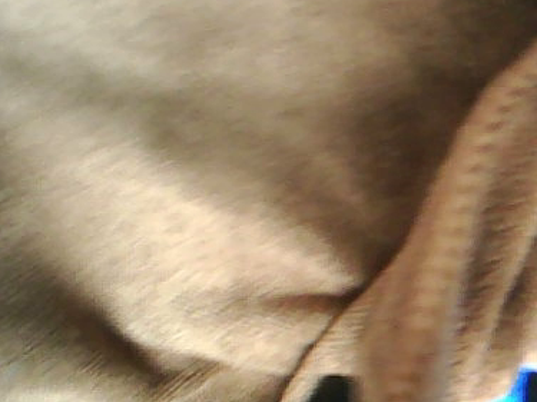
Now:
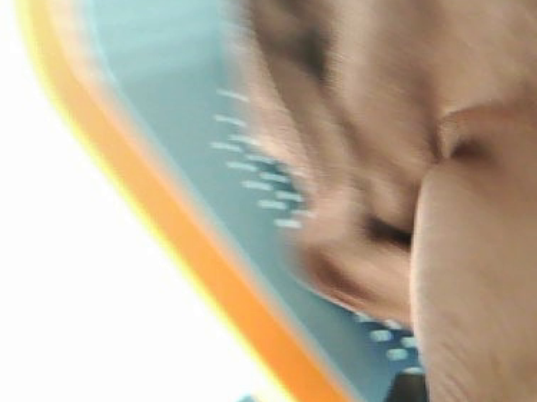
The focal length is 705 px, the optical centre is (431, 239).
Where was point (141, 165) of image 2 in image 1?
out of view
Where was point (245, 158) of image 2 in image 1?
out of view
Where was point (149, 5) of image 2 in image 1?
out of view
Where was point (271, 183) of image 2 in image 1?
out of view
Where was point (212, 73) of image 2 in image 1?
out of view
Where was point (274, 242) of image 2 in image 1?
out of view
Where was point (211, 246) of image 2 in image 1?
out of view
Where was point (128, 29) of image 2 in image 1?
out of view
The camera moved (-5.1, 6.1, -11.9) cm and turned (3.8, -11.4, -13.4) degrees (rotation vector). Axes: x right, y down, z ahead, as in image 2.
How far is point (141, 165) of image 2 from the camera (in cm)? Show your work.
Match in image 1: out of view, so can't triangulate
Depth ~ 28.2 cm
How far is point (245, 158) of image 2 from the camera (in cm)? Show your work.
Match in image 1: out of view, so can't triangulate
Depth ~ 31.1 cm
